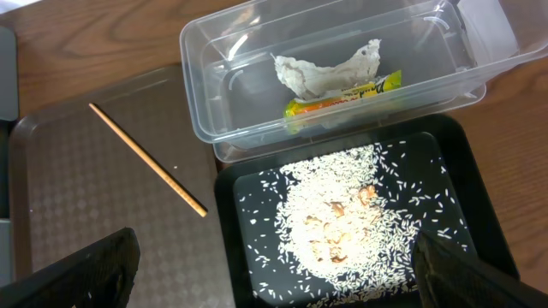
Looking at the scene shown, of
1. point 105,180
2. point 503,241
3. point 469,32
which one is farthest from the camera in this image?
point 105,180

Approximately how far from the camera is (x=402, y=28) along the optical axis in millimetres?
352

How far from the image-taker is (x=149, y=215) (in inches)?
14.18

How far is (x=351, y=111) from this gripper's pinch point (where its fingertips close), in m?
0.21

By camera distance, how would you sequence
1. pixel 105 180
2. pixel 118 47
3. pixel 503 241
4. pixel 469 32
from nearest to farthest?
pixel 503 241 → pixel 469 32 → pixel 105 180 → pixel 118 47

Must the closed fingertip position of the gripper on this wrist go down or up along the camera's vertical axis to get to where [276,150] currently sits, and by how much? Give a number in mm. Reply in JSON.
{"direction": "up", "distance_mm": 38}

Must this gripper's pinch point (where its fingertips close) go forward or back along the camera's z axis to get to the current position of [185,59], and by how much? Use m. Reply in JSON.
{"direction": "forward", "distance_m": 0.184}

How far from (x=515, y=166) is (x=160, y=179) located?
0.42 meters

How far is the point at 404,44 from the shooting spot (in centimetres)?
34.8

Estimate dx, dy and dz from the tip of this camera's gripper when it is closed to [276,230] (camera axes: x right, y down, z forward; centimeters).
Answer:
(0.7, 5.8, 23.7)

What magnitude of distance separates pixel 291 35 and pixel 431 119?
198mm

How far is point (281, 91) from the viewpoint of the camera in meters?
0.36

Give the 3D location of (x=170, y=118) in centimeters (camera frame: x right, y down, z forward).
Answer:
(-13.8, -4.7, 38.0)

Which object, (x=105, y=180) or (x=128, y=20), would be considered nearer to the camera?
(x=105, y=180)

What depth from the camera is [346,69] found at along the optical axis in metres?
0.33

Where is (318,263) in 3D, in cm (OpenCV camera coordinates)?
(5.3, 12.6, 31.7)

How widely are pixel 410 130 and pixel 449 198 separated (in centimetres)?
8.7

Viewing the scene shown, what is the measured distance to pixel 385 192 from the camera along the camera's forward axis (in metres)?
0.32

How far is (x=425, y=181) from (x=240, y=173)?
0.714 feet

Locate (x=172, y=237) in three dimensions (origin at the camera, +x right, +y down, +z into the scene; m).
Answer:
(-0.125, 0.107, 0.350)

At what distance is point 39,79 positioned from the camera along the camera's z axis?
428 millimetres

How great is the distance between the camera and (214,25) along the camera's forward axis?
29.7cm

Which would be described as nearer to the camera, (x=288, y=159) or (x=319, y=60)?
(x=288, y=159)

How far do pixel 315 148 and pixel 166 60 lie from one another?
9.83 inches

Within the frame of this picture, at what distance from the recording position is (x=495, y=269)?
0.07 metres

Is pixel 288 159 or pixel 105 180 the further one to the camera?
pixel 105 180

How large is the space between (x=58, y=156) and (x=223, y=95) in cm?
25.9
